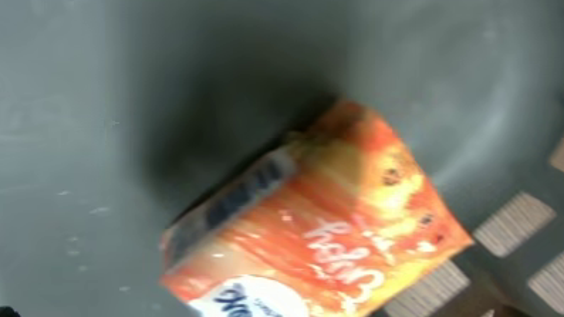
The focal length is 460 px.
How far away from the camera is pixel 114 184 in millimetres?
132

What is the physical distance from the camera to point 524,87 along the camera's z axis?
0.146 meters

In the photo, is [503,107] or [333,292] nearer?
[333,292]

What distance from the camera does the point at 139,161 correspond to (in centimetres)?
13.2

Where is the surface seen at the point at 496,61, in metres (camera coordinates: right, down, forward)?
(0.065, -0.029, 0.143)

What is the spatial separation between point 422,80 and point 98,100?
0.094 m

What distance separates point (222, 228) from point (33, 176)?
57 millimetres

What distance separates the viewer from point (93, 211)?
13.4 centimetres

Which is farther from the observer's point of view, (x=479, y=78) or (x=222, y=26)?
(x=479, y=78)

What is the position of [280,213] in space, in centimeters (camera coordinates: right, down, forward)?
(-0.1, 1.4, 11.6)

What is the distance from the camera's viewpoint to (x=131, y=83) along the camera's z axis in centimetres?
12.3

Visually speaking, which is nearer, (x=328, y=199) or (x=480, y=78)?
(x=328, y=199)

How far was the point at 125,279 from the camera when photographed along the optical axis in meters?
0.145

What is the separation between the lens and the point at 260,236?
0.117 m

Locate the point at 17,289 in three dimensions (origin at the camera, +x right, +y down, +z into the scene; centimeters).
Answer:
(-8.3, 4.1, 13.8)

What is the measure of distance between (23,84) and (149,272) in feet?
0.224

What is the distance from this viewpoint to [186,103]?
0.421ft

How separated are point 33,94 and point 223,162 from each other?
55mm

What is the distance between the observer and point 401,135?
14.7cm

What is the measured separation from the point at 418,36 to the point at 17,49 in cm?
10.8

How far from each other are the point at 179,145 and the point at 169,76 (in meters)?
0.020
